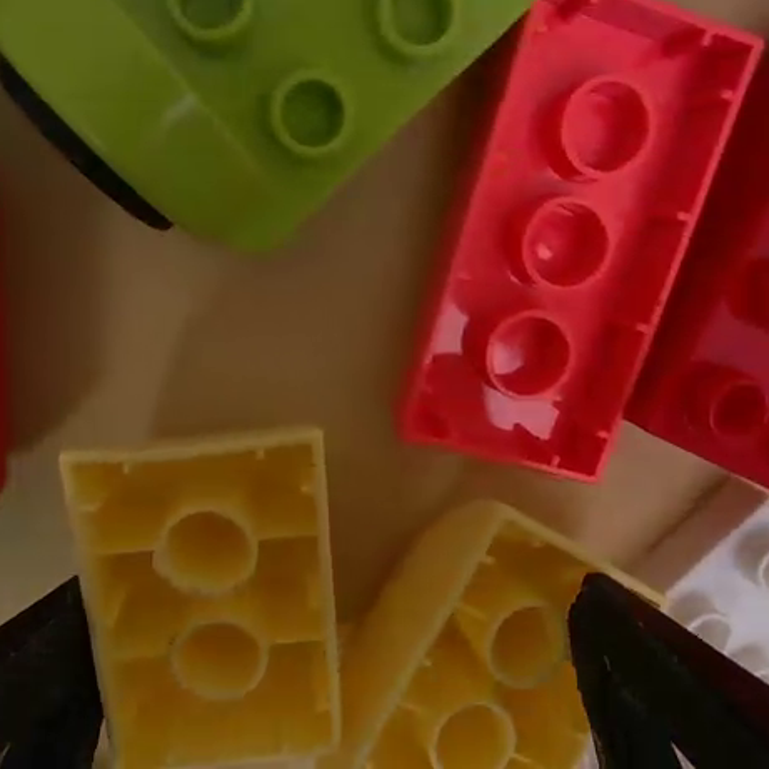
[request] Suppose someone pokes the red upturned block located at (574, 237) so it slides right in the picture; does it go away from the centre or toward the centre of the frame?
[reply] away from the centre
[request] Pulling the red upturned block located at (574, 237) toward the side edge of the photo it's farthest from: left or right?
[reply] left
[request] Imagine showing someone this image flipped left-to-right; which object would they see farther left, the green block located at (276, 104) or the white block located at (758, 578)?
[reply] the white block
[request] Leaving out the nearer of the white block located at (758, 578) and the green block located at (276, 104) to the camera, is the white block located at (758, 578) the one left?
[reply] yes
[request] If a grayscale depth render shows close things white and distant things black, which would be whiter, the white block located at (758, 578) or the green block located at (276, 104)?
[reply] the green block
